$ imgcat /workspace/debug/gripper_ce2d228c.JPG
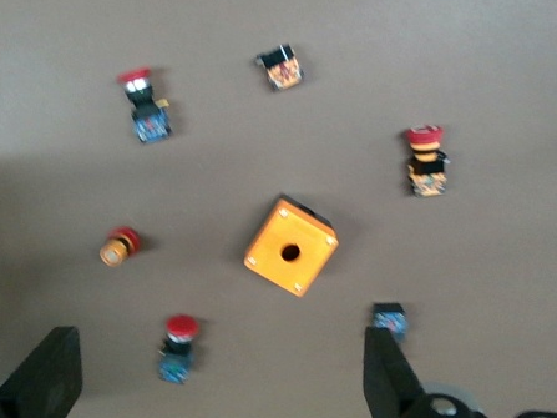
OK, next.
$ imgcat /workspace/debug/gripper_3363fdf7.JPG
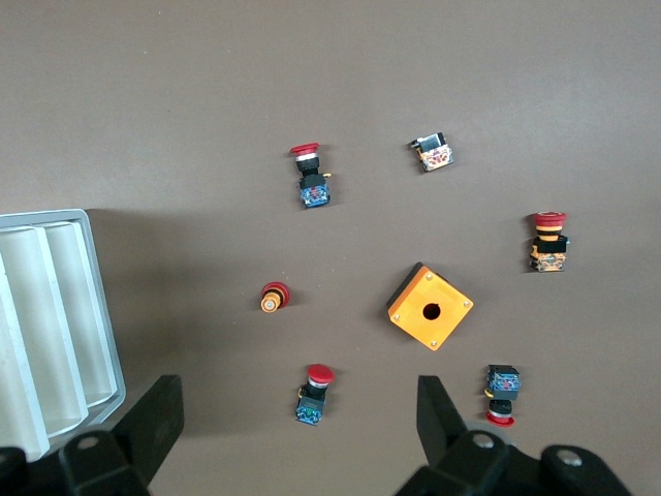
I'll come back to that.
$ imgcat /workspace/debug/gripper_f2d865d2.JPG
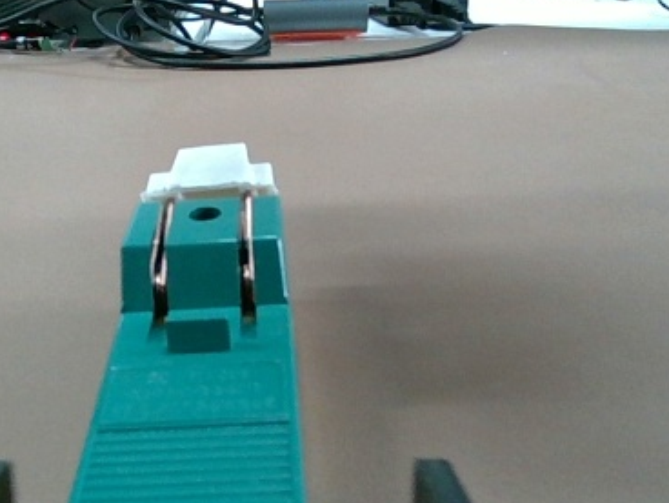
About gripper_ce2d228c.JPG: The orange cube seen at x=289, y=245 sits 0.533m from the camera.
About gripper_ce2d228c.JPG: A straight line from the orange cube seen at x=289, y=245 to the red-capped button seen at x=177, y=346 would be 0.206m long.
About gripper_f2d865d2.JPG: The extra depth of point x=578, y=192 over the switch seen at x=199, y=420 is 0.172m.
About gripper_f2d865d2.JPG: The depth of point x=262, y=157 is 0.359m.
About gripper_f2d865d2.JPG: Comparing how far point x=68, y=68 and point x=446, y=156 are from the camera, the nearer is point x=446, y=156.
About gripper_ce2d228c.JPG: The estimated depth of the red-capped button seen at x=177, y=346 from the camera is 0.610m.
